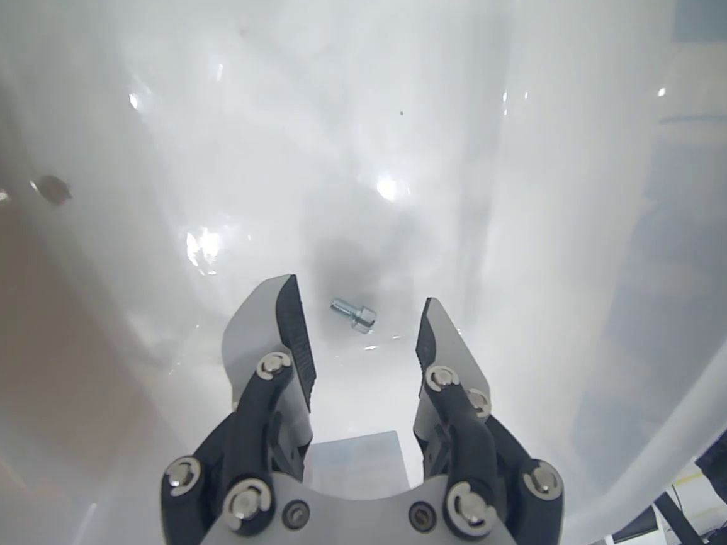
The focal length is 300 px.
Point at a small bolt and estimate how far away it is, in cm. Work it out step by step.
Position in the image: (354, 316)
Edge pixels: (330, 305), (373, 325)
Size in pixels = sqrt((373 - 330)^2 + (325 - 305)^2) = 47 px
Real size ≈ 2.4 cm
Depth = focal length * real size / size in pixels = 300 * 2.4 / 47 = 15.3 cm
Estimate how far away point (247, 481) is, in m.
0.06
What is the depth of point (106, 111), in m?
0.10
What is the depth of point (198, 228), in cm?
12.5
